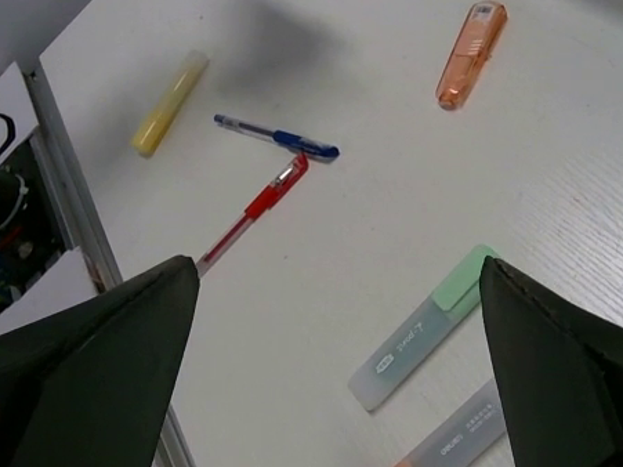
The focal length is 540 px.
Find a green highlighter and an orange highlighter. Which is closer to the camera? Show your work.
Green highlighter: at (453, 297), depth: about 31.0 cm
Orange highlighter: at (488, 15), depth: about 38.6 cm
Depths: 31.0 < 38.6
Answer: green highlighter
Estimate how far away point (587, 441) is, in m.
0.08
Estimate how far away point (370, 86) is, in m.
0.43
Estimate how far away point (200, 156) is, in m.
0.49
